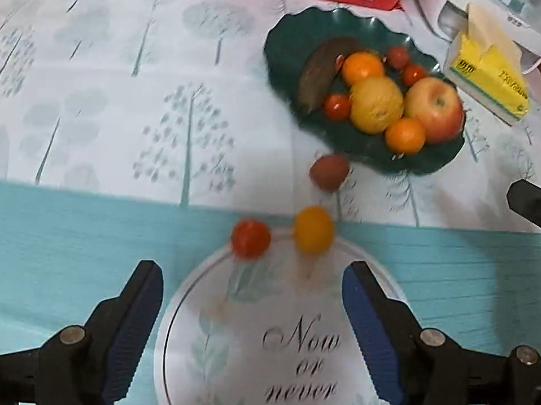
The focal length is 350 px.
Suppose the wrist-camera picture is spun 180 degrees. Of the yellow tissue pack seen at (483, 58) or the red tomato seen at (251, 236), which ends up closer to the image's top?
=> the red tomato
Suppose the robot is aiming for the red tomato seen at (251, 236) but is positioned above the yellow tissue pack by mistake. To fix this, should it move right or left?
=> left
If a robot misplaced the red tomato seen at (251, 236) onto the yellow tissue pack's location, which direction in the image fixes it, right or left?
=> left
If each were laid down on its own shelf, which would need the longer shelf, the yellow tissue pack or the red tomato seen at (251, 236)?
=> the yellow tissue pack
